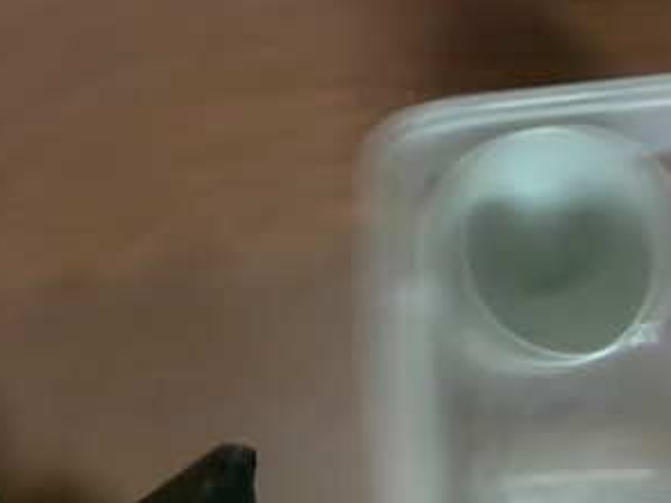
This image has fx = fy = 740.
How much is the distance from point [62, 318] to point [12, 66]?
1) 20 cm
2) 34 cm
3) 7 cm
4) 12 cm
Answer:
4
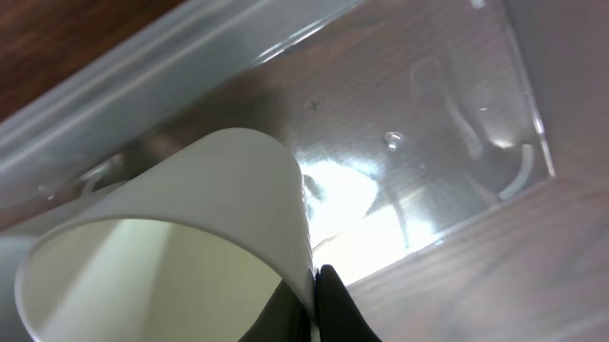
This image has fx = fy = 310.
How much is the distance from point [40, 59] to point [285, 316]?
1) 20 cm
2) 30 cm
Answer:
1
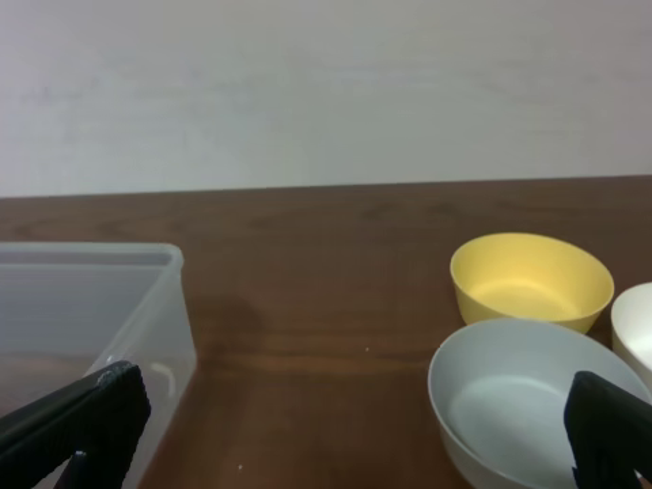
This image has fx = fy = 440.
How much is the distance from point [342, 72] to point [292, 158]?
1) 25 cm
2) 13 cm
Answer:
2
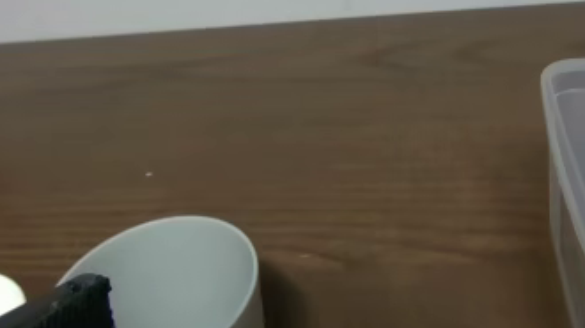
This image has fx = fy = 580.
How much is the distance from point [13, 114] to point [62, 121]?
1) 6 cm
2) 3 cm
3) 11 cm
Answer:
1
